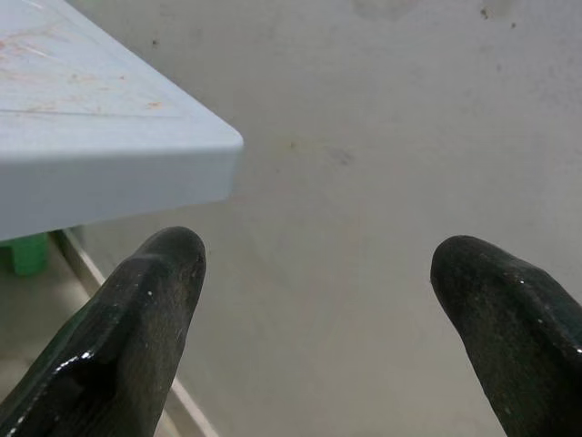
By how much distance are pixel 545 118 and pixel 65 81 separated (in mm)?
357

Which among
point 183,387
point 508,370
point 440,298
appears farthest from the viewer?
point 183,387

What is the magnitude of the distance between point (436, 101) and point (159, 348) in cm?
35.3

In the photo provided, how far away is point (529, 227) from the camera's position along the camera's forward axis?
323 millimetres

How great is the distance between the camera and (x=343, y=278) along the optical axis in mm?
455

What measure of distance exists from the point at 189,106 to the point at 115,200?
4.24 inches

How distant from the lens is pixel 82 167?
174 mm

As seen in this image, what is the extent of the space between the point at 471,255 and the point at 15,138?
0.185 m

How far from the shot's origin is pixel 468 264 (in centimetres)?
8.7

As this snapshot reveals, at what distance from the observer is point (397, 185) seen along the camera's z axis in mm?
392

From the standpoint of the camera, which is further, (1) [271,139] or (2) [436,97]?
(1) [271,139]

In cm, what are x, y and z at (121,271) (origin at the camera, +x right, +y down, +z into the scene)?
(-3.4, 1.1, 7.2)

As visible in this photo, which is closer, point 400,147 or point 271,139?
point 400,147

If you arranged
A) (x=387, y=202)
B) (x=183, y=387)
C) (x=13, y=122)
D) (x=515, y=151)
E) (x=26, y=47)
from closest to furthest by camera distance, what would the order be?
(x=13, y=122) → (x=26, y=47) → (x=515, y=151) → (x=387, y=202) → (x=183, y=387)

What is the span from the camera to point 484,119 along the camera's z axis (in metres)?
0.330

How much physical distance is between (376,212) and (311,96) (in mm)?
157

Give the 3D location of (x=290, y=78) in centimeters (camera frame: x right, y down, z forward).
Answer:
(-0.7, -17.0, 45.1)

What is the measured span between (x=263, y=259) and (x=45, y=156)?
1.281ft

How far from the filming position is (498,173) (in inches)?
13.02

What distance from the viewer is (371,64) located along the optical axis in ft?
1.266

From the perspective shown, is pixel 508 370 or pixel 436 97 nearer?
pixel 508 370

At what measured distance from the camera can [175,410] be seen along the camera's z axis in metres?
0.785

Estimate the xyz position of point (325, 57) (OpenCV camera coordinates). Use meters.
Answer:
(0.033, -0.181, 0.417)
